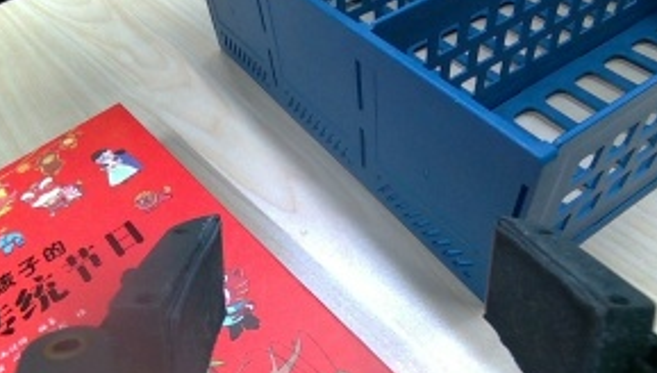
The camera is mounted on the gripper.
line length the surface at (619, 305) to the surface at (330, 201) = 18.4 centimeters
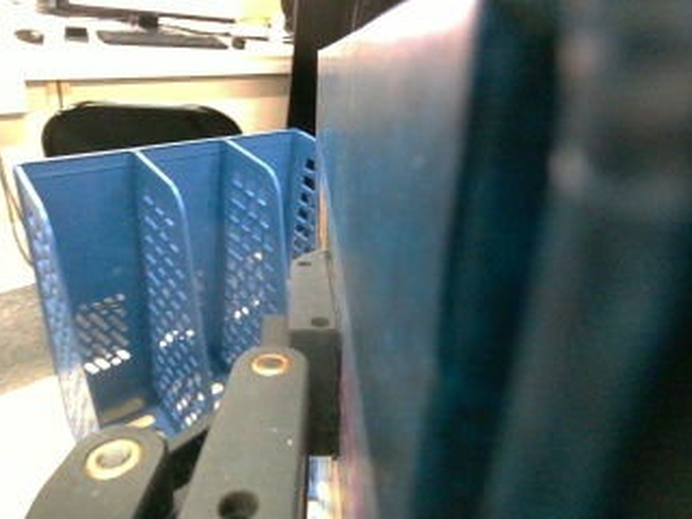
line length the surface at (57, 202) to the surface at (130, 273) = 9.0 centimeters
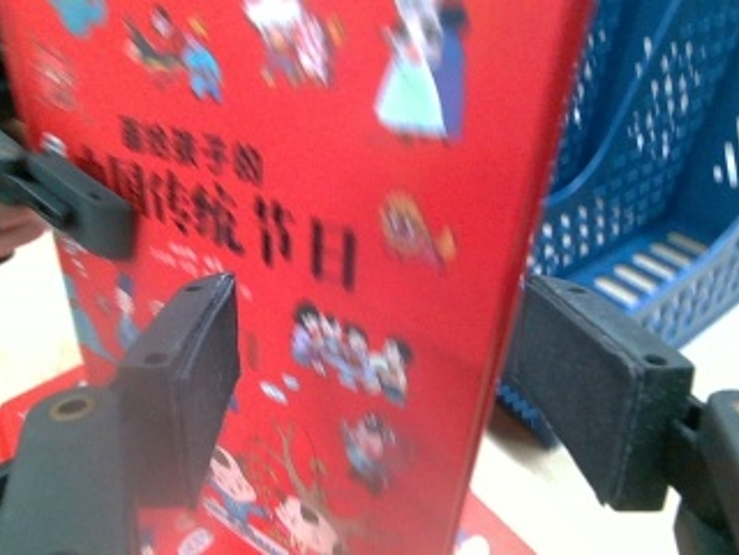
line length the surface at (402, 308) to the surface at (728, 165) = 39.1 centimeters
